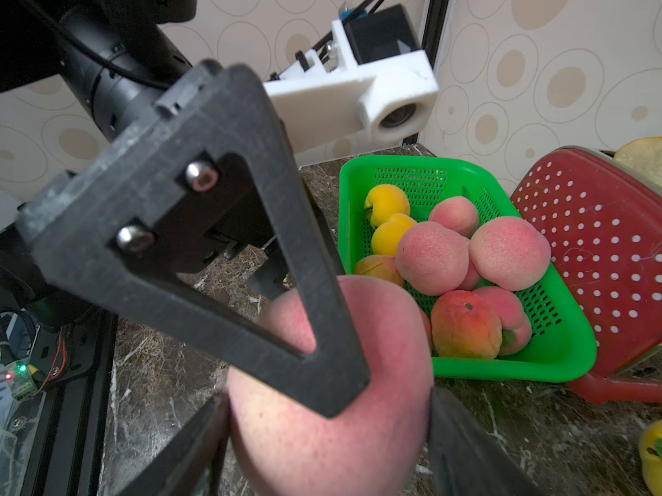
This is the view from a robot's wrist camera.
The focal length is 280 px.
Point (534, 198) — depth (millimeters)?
386 millimeters
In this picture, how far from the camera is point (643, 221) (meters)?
0.261 meters
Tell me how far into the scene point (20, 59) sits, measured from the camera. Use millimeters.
125 millimeters
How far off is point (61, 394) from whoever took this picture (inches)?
12.7 inches
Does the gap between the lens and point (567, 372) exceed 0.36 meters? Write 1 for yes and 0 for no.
0
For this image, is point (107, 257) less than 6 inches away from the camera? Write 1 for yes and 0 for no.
1
